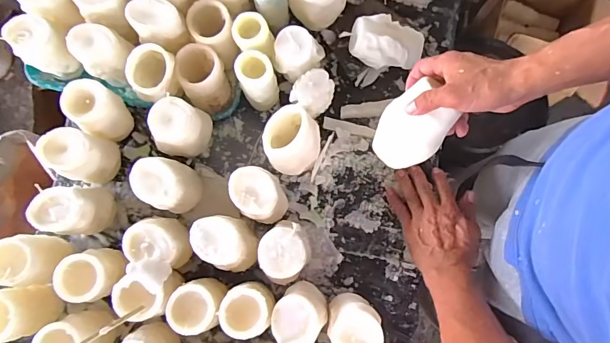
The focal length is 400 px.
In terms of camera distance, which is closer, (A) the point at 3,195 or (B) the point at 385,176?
(B) the point at 385,176

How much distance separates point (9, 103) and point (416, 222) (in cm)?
144.0

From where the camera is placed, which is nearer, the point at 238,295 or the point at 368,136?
the point at 238,295

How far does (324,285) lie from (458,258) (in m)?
0.193

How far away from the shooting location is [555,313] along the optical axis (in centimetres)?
33.8

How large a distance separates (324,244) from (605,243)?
15.29 inches

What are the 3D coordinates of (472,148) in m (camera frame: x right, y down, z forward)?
(0.411, -0.058, 0.986)

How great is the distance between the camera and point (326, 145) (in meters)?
0.611

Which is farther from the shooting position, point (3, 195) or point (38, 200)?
point (3, 195)

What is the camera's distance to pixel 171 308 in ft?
1.610

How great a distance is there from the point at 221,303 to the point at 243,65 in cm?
31.1

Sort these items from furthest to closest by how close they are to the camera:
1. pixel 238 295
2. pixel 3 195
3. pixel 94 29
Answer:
pixel 3 195 → pixel 94 29 → pixel 238 295

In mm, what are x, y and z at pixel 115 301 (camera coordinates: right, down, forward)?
(-230, 158, 486)

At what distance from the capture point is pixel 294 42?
55.4 cm

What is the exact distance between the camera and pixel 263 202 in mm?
515

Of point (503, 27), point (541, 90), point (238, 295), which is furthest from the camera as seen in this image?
point (503, 27)

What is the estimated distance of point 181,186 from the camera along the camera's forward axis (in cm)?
52.9

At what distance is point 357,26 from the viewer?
23.31 inches

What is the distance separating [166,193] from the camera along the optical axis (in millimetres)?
518

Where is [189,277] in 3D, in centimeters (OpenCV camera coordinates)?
(-17.2, 15.8, 60.0)

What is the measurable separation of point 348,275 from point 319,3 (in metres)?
0.399

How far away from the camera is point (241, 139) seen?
64.1 centimetres
